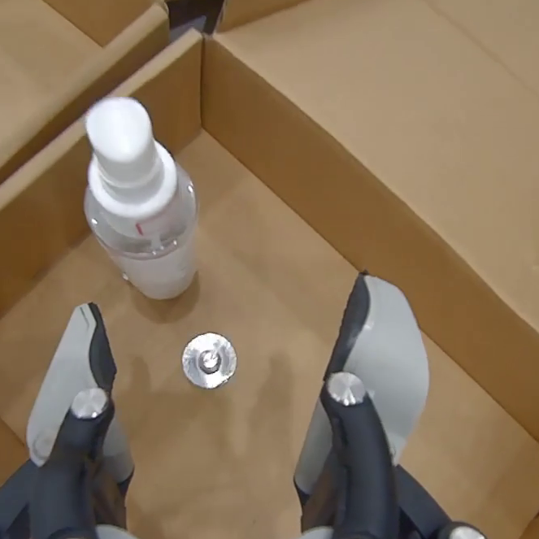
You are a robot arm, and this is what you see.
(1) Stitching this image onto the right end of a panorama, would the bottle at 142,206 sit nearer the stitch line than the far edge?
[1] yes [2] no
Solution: 1
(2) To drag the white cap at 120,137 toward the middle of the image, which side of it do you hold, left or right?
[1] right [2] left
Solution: 1
